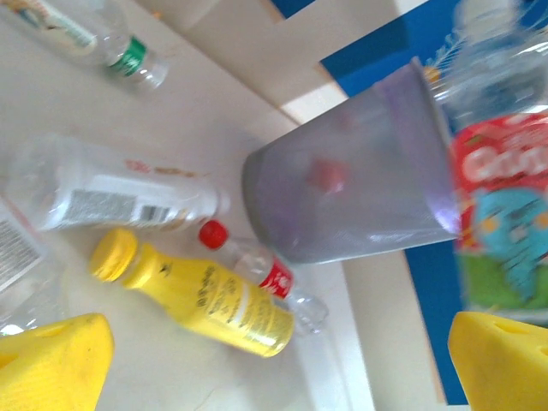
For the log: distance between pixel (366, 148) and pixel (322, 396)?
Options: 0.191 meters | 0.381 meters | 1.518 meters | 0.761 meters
0.381 meters
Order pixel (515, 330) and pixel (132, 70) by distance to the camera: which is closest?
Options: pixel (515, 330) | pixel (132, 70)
pixel (515, 330)
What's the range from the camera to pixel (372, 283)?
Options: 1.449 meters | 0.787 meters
0.787 meters
